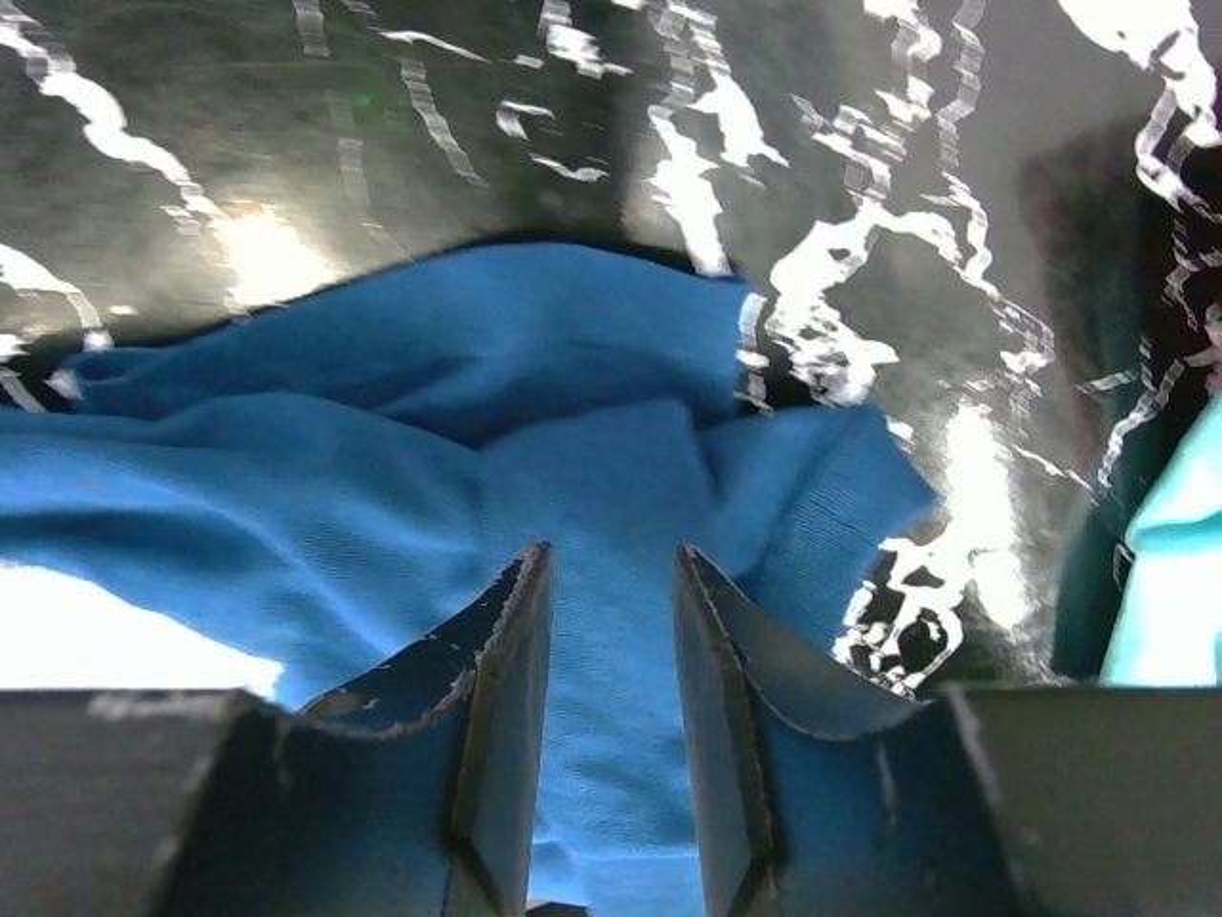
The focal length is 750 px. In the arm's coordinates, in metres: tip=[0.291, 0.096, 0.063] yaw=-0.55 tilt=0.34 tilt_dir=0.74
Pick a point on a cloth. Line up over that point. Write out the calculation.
Cloth: at (308, 478)
Where the gripper would land: (601, 505)
Error right in the picture ≈ -0.062 m
Error up in the picture ≈ 0.011 m
Picture right, in the arm's axes = (cos(yaw), sin(yaw)) = (cos(-0.55), sin(-0.55)) = (0.853, -0.523)
Picture up, in the arm's axes = (-sin(yaw), cos(yaw)) = (0.523, 0.853)
Move = error right × picture right + error up × picture up = -0.062 × (0.853, -0.523) + 0.011 × (0.523, 0.853) = (-0.047, 0.042) m
Goal = tip + move = (0.291, 0.096) + (-0.047, 0.042) = (0.244, 0.138) m
Distance to move = √((-0.047)² + 0.042²) = 0.063 m
Lined up to begin with (within 0.02 m)? 0.063 ≥ 0.02, so no
